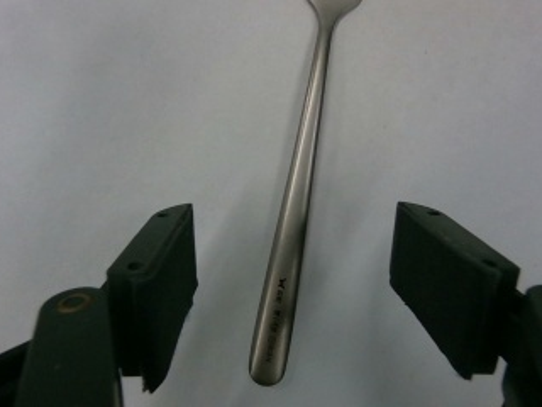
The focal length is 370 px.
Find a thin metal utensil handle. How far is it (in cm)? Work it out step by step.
Location: (280, 295)
Edges: (263, 384), (327, 23)
Span in pixels = √((327 - 263)² + (384 - 23)²) = 367 px
Actual span ≈ 13.0 cm
Distance = focal length · actual span / span in pixels = 370 · 13.0 / 367 = 13.1 cm
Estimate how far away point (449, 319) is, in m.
0.078
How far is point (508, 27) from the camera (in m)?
0.131
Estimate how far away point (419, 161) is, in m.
0.131
